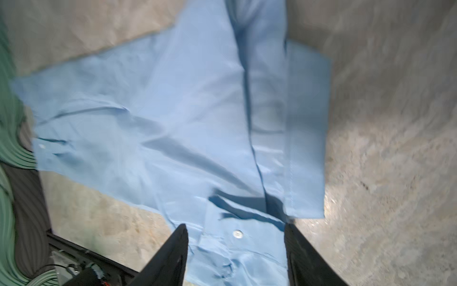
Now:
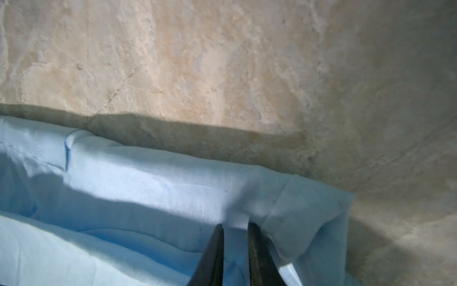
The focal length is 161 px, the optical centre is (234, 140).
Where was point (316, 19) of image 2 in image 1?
out of view
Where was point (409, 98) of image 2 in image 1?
out of view
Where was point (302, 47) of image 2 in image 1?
out of view
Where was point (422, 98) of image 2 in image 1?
out of view
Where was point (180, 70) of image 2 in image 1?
out of view
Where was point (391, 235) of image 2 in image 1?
[331, 27]
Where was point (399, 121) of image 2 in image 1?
out of view
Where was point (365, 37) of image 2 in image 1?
out of view
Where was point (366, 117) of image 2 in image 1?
out of view
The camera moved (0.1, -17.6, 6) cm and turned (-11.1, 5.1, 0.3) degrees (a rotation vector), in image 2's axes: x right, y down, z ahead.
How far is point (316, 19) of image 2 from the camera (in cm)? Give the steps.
Match in image 1: out of view, so can't triangulate
Depth by eye: about 6.4 cm
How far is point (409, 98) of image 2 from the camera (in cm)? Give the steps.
Match in image 1: out of view, so can't triangulate
Depth by eye: about 6.2 cm
